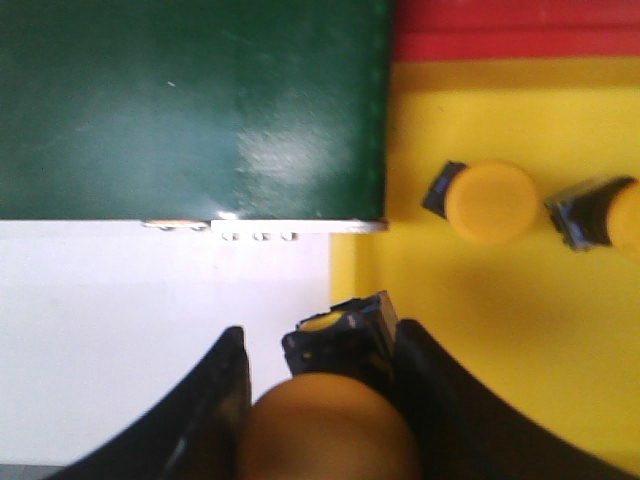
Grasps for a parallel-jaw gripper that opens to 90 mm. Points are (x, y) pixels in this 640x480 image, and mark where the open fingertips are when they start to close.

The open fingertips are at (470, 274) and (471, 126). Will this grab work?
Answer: Yes

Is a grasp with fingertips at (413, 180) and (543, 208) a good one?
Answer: Yes

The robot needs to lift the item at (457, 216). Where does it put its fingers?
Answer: [[468, 260], [482, 139]]

